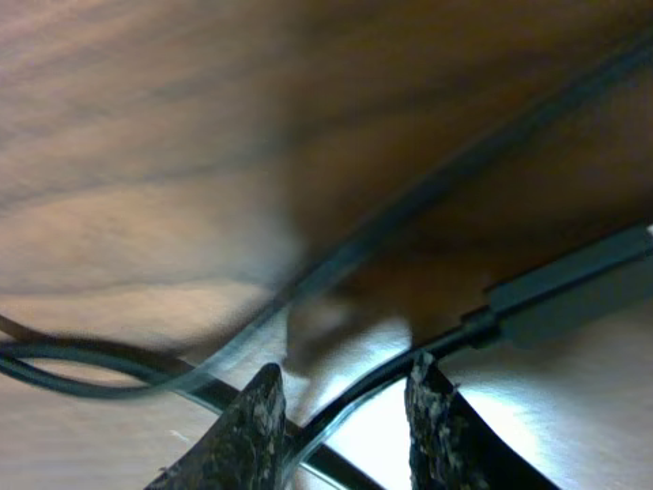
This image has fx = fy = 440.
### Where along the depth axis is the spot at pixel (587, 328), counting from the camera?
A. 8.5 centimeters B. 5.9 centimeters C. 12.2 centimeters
A

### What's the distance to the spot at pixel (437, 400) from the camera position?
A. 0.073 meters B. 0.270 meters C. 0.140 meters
A

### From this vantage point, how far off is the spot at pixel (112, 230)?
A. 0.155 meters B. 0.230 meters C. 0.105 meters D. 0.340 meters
C

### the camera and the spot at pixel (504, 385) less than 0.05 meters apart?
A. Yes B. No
B

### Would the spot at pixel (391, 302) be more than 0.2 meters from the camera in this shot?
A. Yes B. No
B

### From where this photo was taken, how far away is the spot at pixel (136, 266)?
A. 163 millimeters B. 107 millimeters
B

